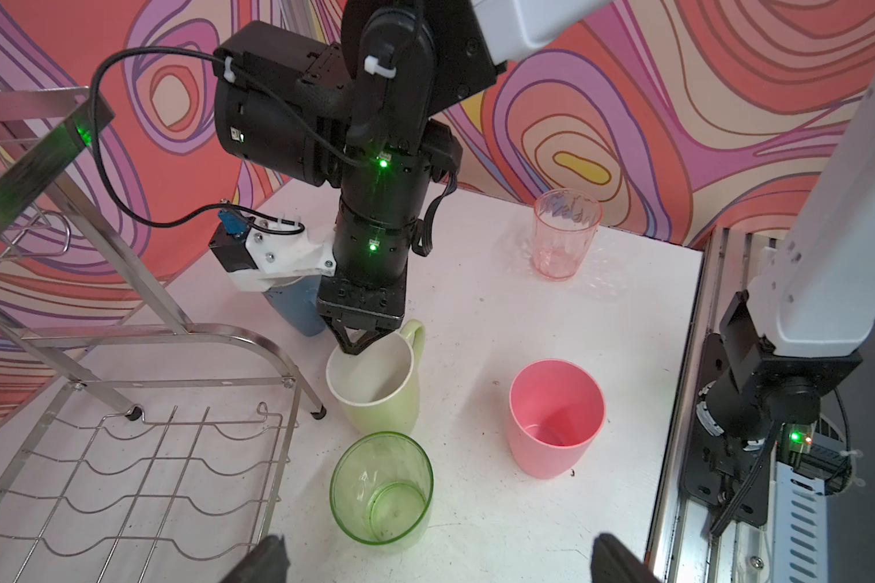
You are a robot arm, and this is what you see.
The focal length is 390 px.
A crop window is centered on the pale green mug. To re-center it on the pinkish cup, which way should it slide, left or right? Right.
Drawing a vertical divider line midway between the pale green mug and the pinkish cup, which side of it is the pinkish cup on, left or right? Right.
